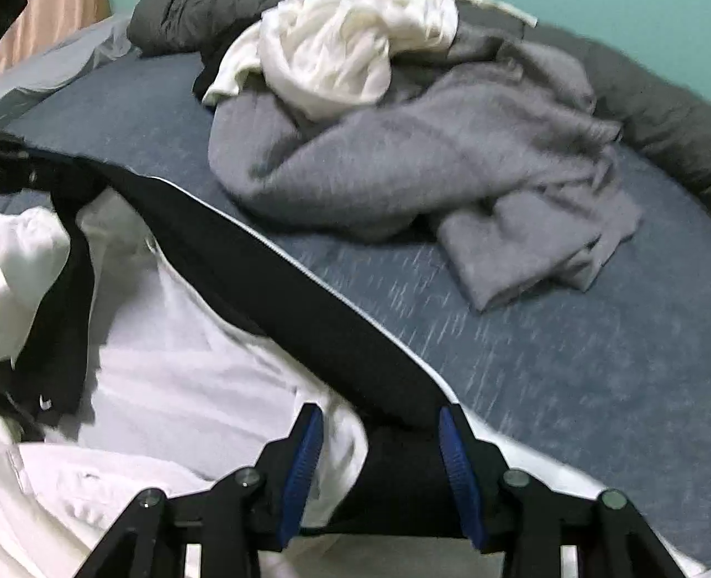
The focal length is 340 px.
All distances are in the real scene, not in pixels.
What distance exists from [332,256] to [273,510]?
5.62 inches

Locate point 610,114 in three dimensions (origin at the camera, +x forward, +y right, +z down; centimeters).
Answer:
(35.6, 37.1, -28.1)

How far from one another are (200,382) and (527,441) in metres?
0.146

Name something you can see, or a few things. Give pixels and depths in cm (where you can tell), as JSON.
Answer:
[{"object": "white garment", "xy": [160, 346], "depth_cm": 14.3}, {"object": "black band", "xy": [282, 301]}]

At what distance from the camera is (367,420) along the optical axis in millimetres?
122

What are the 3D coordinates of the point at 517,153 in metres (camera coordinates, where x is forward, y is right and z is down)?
(0.201, 0.107, -0.096)

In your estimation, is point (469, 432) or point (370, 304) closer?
point (469, 432)

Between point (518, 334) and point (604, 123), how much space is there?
24.9 cm

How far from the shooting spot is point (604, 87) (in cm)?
34.1

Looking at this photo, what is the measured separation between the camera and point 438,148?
0.186 metres

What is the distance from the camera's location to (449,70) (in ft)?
0.830

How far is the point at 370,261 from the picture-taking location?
7.47 inches

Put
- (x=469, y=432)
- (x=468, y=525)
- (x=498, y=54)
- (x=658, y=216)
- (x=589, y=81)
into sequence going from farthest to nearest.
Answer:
(x=589, y=81), (x=658, y=216), (x=498, y=54), (x=469, y=432), (x=468, y=525)

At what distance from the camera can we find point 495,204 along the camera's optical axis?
189 mm

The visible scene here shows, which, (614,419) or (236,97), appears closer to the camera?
(614,419)

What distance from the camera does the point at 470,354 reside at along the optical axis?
155 mm

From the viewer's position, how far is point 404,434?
11.6 cm

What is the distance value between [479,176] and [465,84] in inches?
4.40
